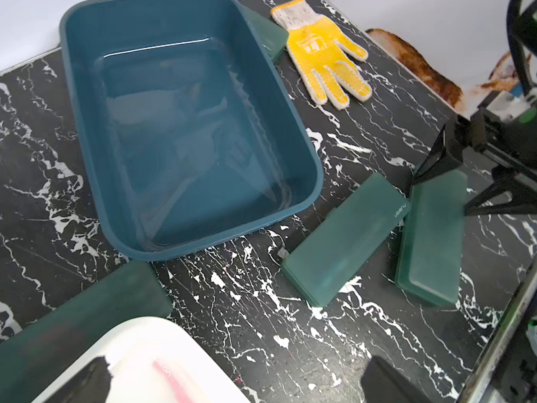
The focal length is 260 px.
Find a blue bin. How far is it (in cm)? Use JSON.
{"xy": [202, 161], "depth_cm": 36.9}
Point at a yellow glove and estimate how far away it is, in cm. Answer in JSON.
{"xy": [316, 42], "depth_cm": 47.4}
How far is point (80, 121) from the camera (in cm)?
28.6
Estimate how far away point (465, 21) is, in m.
0.458
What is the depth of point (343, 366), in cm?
30.8
